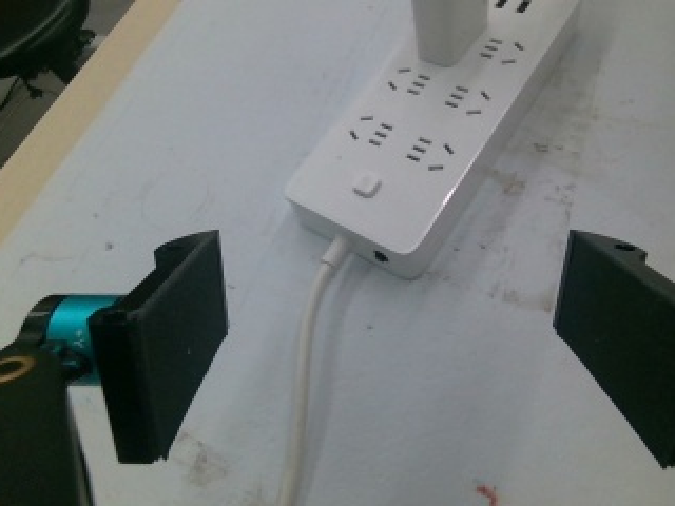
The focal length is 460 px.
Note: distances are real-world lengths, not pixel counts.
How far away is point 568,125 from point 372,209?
0.436 ft

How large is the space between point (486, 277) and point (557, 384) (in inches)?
2.41

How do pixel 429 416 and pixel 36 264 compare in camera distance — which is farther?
pixel 36 264

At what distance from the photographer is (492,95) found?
0.25 metres

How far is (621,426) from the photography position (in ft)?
0.63

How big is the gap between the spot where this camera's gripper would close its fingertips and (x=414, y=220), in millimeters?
120

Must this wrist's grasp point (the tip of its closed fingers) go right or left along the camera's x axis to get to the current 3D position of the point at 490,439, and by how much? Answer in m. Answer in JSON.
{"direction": "right", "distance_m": 0.055}

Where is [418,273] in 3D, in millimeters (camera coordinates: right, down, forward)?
(43, 11, 241)

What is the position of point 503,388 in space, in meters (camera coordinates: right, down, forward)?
(0.077, 0.063, 0.209)

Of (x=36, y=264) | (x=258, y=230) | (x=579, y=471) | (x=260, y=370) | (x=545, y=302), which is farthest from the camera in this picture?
(x=36, y=264)

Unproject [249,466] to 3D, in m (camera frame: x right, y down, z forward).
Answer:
(-0.042, 0.103, 0.221)

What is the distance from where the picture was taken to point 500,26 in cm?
27.5

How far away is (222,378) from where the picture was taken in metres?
0.25

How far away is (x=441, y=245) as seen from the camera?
0.813 ft

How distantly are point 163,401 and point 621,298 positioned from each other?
86 mm

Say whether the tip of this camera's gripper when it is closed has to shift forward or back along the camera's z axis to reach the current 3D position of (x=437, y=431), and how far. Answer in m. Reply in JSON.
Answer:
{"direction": "forward", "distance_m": 0.095}

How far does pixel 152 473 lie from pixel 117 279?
12.3 cm

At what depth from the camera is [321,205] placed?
0.24m

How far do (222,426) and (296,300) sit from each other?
7.5cm

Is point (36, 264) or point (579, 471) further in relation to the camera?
point (36, 264)

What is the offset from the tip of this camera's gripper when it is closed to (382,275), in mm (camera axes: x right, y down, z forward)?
(12, 5, 137)

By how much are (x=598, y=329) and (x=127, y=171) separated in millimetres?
329

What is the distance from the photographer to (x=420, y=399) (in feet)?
0.71

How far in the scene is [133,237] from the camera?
1.008 ft

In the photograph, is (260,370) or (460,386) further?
(260,370)

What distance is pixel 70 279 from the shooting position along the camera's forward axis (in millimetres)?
304

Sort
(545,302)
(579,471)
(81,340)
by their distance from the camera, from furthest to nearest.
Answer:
1. (545,302)
2. (579,471)
3. (81,340)
